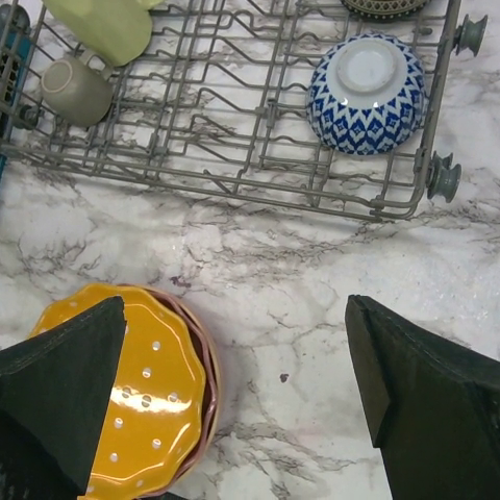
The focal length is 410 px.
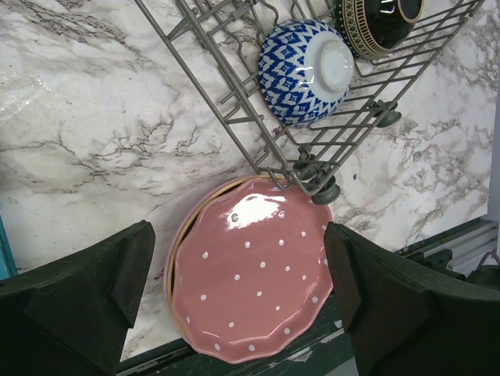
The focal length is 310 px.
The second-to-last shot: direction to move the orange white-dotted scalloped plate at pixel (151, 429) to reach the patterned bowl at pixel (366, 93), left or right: right
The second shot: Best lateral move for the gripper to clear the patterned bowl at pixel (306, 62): left.
